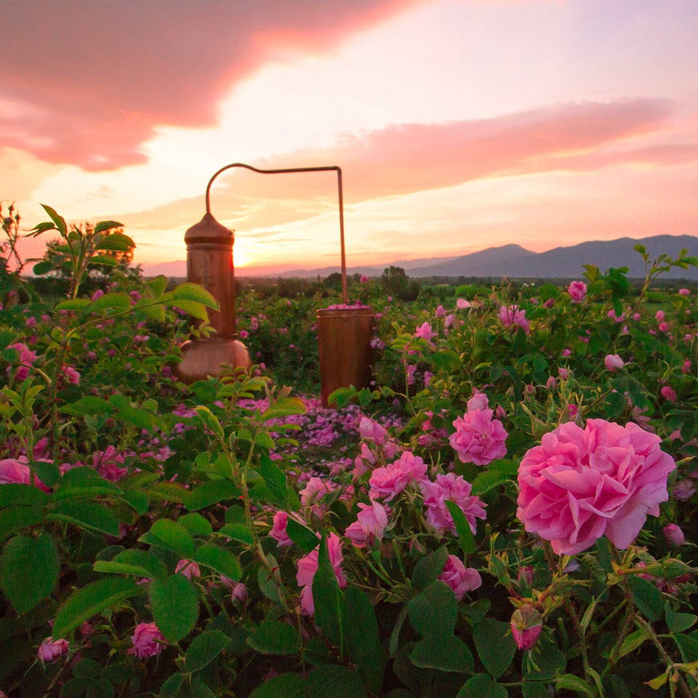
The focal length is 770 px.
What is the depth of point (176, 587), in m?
0.365
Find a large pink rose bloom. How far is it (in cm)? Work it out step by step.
Pixel: (592, 483)
Endpoints: (516, 512), (670, 457)
Size in the image = sqrt((670 - 516)^2 + (512 - 457)^2) = 164 px
True size ≈ 7.6 cm
Distance from the camera = focal length * true size / size in the image = 770 * 7.6 / 164 = 35.7 cm
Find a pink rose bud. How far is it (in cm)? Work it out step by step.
Pixel: (526, 627)
Endpoints: (524, 649), (528, 605)
Size in the image = sqrt((528 - 524)^2 + (649 - 605)^2) = 44 px
True size ≈ 2.0 cm
Distance from the camera = focal length * true size / size in the image = 770 * 2.0 / 44 = 35.0 cm
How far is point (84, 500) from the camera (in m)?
0.425
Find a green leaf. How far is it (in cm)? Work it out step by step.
Pixel: (329, 600)
Endpoints: (322, 537), (340, 655)
Size in the image = sqrt((340 - 322)^2 + (655 - 537)^2) = 119 px
True size ≈ 5.9 cm
Distance from the camera = focal length * true size / size in the image = 770 * 5.9 / 119 = 38.2 cm
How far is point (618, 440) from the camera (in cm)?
36.1
